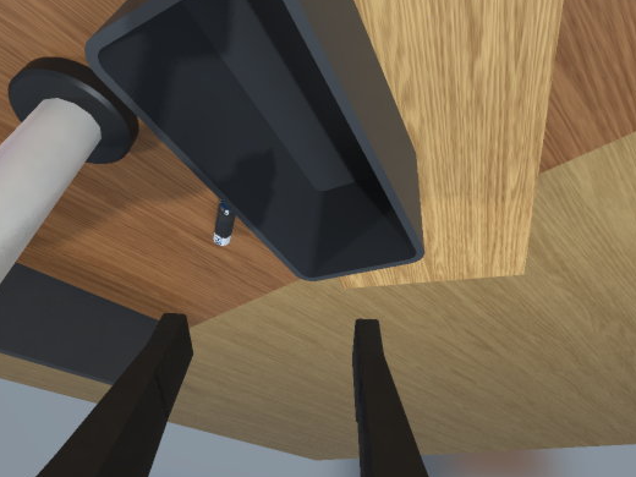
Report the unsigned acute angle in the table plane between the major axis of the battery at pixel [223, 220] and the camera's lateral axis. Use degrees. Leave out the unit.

73

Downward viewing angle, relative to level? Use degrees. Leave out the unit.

37

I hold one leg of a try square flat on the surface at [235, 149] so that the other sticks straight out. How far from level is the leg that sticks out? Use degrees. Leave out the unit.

0

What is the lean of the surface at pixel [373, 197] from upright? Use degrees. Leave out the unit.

0

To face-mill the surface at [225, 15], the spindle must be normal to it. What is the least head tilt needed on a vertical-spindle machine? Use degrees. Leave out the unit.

0

